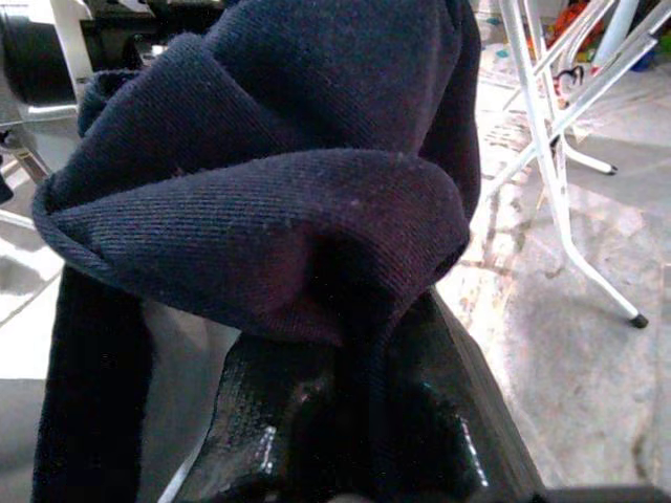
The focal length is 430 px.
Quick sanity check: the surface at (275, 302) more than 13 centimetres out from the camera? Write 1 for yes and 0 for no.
0
